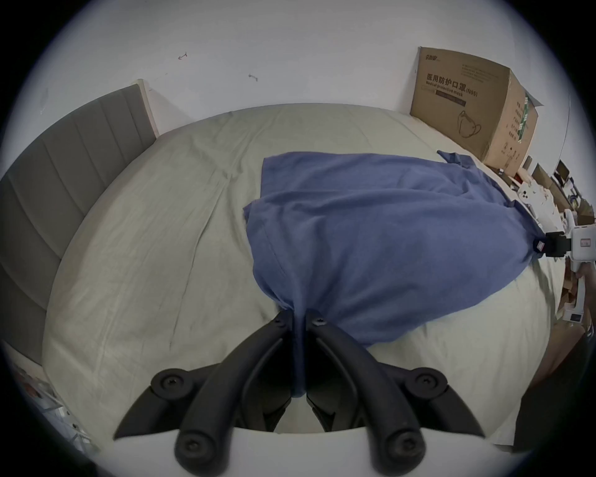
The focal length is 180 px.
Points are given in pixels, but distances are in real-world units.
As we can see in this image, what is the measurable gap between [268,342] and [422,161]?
400 millimetres

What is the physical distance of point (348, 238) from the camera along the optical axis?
0.565 ft

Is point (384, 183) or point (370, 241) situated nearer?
point (370, 241)

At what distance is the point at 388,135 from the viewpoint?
0.412 m

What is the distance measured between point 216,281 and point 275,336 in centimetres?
10.7

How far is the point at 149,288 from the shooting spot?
0.493 feet

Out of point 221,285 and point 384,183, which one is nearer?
point 221,285

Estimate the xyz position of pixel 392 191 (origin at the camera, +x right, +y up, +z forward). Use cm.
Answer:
(12.6, 6.3, 20.9)

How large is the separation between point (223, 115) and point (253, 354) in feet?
3.017

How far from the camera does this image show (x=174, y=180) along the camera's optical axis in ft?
0.940

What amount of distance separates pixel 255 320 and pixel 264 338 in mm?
69

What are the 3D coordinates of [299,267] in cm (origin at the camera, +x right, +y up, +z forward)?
(0.1, -2.4, 14.6)

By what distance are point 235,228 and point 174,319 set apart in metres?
0.121

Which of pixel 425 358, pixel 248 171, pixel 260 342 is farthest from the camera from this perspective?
pixel 248 171

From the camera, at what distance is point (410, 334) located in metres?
0.119

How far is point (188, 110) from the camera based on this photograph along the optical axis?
0.650 meters

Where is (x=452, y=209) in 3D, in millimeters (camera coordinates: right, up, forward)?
(220, 43, 188)

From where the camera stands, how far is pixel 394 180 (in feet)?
0.793

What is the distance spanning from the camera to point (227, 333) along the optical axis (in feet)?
0.421

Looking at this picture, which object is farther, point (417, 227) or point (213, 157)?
point (213, 157)

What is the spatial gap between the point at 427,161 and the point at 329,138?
0.228m

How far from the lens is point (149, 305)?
5.43 inches

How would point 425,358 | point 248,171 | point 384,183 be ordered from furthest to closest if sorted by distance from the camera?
point 248,171
point 384,183
point 425,358
